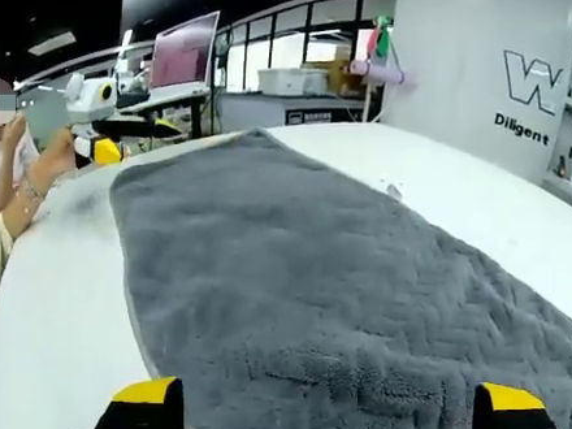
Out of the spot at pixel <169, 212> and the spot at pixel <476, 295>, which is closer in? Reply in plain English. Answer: Of the spot at pixel <169, 212> and the spot at pixel <476, 295>, the camera is closer to the spot at pixel <476, 295>.
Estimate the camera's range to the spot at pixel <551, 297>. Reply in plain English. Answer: From where the picture was taken, the spot at pixel <551, 297> is about 184 mm away.
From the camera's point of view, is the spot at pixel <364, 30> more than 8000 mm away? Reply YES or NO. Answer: NO
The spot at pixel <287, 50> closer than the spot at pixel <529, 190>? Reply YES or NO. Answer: NO
